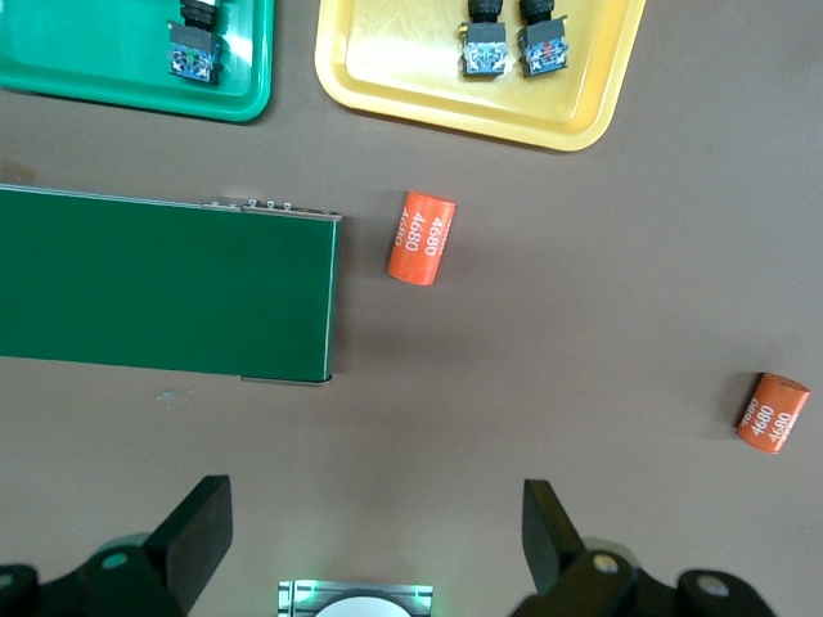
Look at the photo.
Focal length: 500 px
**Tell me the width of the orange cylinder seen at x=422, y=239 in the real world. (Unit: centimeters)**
4.6 centimeters

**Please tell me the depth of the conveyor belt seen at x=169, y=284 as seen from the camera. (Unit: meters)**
0.427 meters

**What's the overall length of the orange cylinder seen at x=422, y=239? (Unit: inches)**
3.2 inches

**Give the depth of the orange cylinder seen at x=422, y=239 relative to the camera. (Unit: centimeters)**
45.9 centimeters

